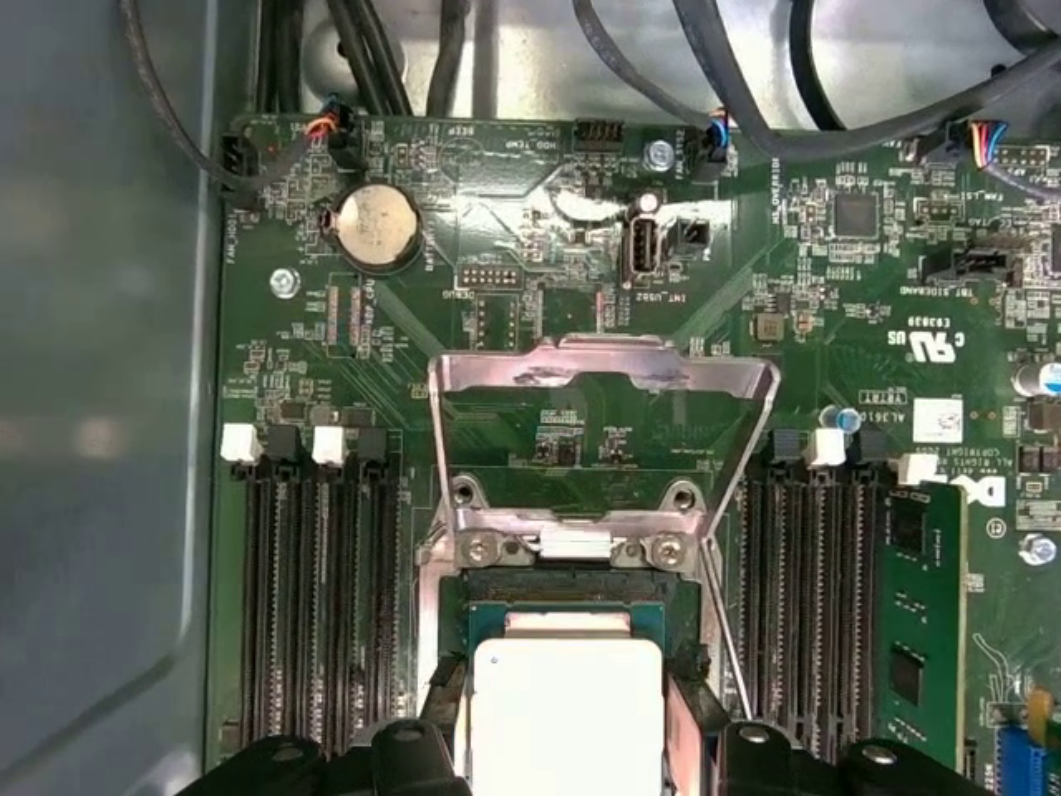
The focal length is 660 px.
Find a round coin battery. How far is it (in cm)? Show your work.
Position in the image: (378, 224)
Endpoints: (342, 192), (410, 260)
Size in pixels = √((410 - 342)² + (260 - 192)²) = 96 px
True size ≈ 2.4 cm
Distance from the camera = focal length · true size / size in pixels = 660 · 2.4 / 96 = 16.5 cm
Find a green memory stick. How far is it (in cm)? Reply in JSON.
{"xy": [915, 622], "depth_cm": 14.8}
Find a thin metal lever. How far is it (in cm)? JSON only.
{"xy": [735, 664], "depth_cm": 16.5}
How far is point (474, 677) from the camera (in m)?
0.147
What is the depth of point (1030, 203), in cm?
17.1
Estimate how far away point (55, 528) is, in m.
0.111
